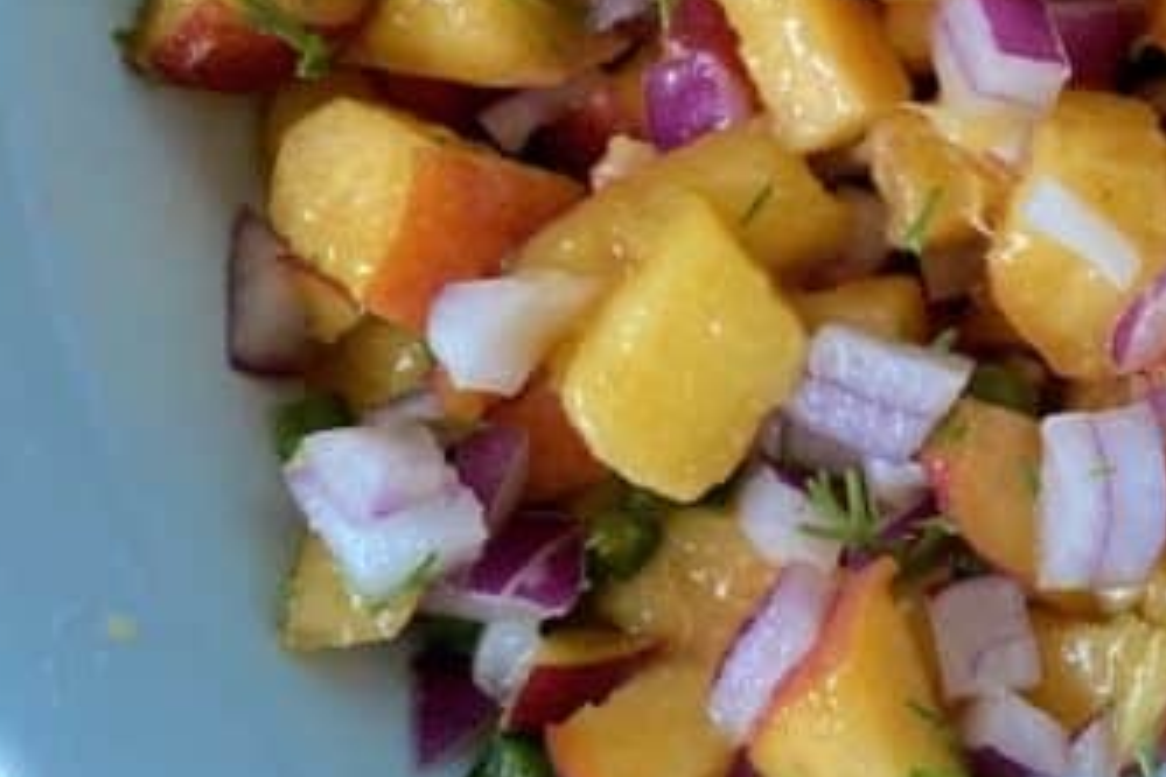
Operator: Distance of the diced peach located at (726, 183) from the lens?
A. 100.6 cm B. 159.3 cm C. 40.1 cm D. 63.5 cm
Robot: C
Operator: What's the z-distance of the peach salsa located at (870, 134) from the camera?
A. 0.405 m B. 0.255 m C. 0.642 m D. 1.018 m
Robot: A
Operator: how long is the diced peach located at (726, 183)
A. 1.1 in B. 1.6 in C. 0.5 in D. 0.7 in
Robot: A
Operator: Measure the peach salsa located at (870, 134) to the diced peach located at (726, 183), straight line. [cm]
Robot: 1.4 cm
